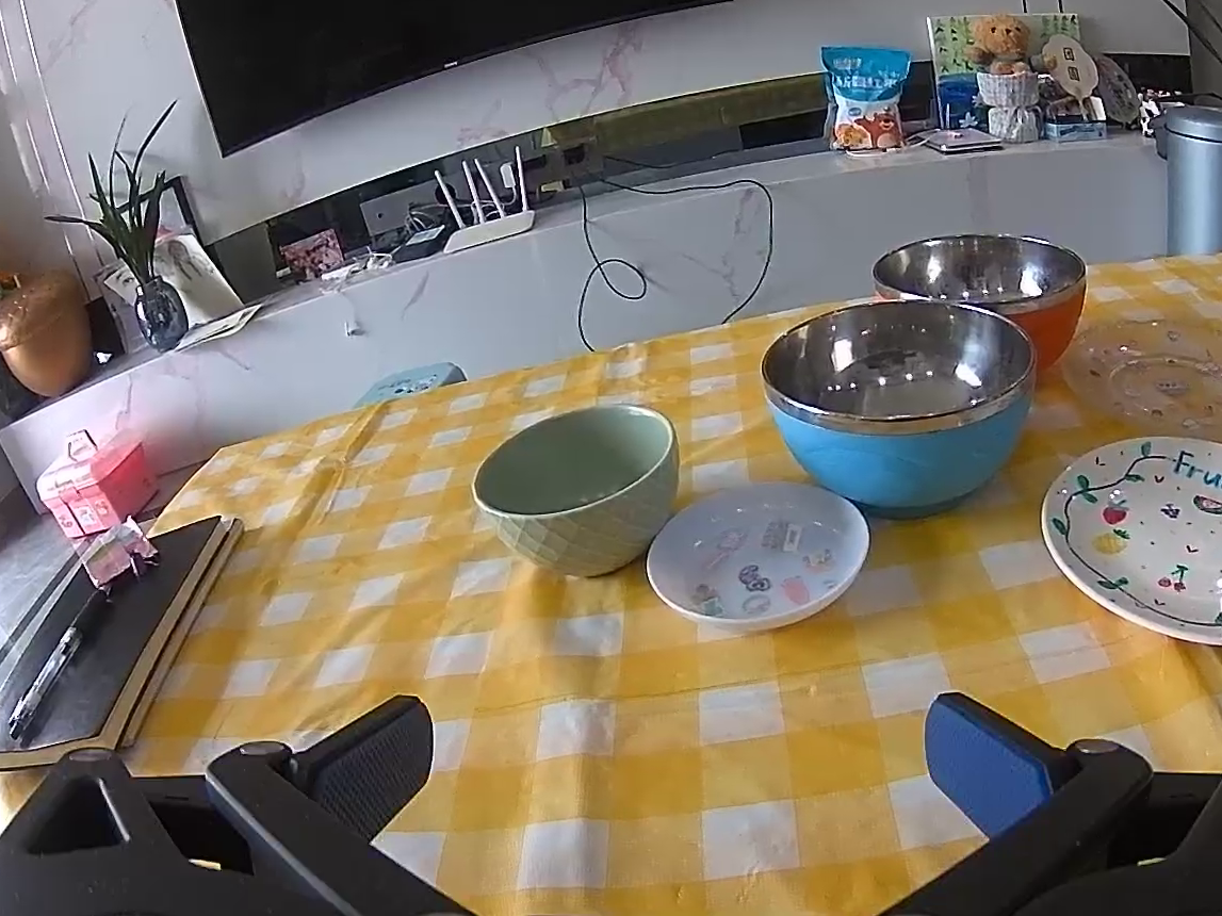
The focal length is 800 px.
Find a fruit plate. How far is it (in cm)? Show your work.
Pixel: (754, 558)
Endpoints: (651, 584), (867, 530)
Apparent size = √((867 − 651)² + (584 − 530)²) = 223 px
Physical size ≈ 9.7 cm
Distance from the camera = focal length × physical size ÷ apparent size = 800 × 9.7 ÷ 223 = 34.8 cm
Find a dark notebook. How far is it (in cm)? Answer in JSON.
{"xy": [97, 703], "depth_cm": 33.0}
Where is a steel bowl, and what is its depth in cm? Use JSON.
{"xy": [848, 390], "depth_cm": 37.8}
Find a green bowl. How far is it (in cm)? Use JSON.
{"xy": [558, 468], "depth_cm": 39.9}
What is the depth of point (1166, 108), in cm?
134.3
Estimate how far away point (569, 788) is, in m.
0.27
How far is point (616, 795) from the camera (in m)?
0.27
